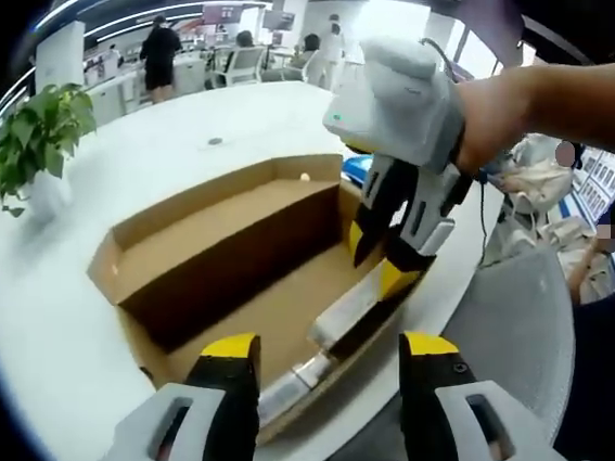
Prompt: What's the depth to the spot at (466, 60)? A rough figure will do. Tell me briefly.
Response: 250 cm or so.

Prompt: For this image, is the white soft tube at (338, 318) less than 10 cm away from the camera?
Response: Nope.

Prompt: Which has more distance from the camera: the spot at (418, 132) or the open brown cardboard shoe box at (225, 246)? Tell me briefly.
Response: That would be the open brown cardboard shoe box at (225, 246).

